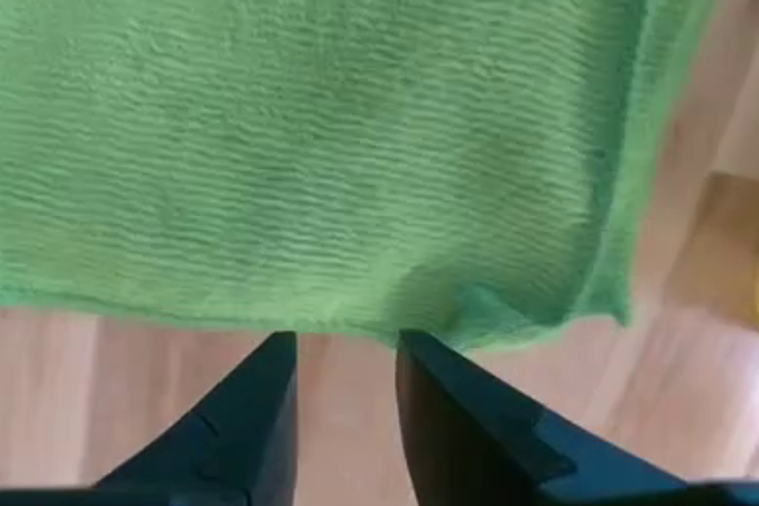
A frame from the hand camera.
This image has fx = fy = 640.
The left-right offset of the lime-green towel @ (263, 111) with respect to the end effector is 16 mm to the left.
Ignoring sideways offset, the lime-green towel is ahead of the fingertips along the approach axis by 34 mm.
